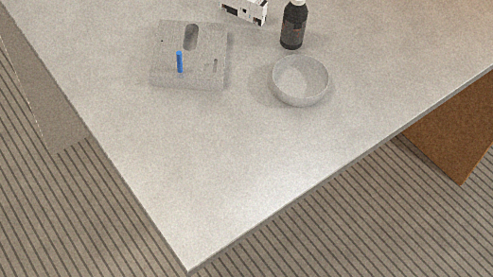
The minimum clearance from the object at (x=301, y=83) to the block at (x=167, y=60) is 9.9cm.
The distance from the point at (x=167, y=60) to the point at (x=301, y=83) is 28.1cm.
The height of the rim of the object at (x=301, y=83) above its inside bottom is 3.1cm.
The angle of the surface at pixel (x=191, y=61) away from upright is 90 deg.
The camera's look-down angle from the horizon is 57 deg.
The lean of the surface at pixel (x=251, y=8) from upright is 1 deg.
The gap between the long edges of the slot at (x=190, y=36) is 2.9cm.
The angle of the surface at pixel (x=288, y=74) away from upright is 90 deg.
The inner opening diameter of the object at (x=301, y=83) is 11.2cm.
